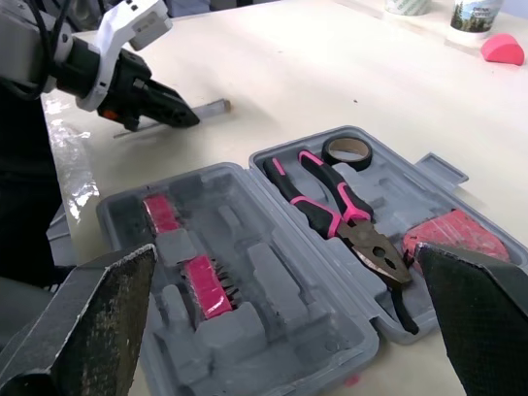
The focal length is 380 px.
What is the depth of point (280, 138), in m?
0.371
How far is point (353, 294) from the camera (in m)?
0.224
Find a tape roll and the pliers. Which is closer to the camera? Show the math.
Tape roll: pixel (351, 150), depth ≈ 33.4 cm
Pliers: pixel (351, 225), depth ≈ 27.0 cm
Depths: 27.0 < 33.4
Closer to the camera: pliers
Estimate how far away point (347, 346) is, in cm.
20.3
